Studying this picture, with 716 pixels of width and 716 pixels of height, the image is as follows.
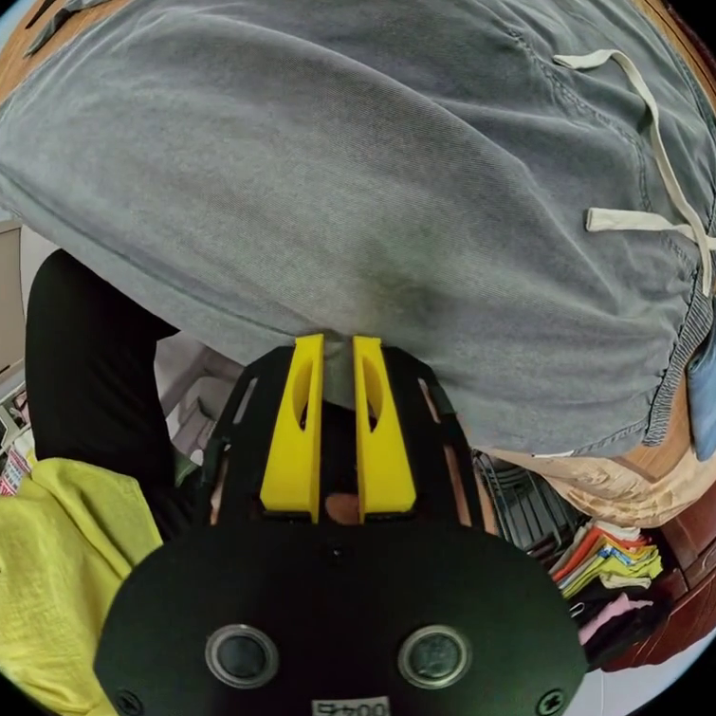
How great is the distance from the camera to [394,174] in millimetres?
108

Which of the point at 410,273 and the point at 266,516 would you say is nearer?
the point at 266,516

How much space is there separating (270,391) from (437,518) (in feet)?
0.218

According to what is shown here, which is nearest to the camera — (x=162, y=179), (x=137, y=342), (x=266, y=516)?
(x=266, y=516)

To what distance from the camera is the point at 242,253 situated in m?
0.125

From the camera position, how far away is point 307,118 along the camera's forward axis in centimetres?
9.6

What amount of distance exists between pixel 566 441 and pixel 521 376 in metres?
0.077

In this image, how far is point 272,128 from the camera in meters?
0.098

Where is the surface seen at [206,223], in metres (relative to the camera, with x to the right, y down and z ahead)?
(-0.084, -0.075, 0.119)

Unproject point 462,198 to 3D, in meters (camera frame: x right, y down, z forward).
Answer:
(0.052, -0.077, 0.109)

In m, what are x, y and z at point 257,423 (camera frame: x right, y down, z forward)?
(-0.032, 0.021, 0.078)

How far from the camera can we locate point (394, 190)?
0.367 feet

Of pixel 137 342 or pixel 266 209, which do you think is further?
pixel 137 342

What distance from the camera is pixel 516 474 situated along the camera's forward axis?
34.59 inches

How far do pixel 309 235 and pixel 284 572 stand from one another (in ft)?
0.437

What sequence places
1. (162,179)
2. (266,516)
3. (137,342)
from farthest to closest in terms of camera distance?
(137,342) > (162,179) > (266,516)

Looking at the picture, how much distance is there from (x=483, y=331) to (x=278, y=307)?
0.115 meters

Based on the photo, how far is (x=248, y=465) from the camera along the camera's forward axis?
0.066 meters

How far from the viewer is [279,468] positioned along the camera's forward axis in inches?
2.62

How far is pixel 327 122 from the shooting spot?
0.318 ft

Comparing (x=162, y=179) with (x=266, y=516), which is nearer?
(x=266, y=516)

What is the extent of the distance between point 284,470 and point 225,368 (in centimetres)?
55.2

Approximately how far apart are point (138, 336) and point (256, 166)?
0.283 m
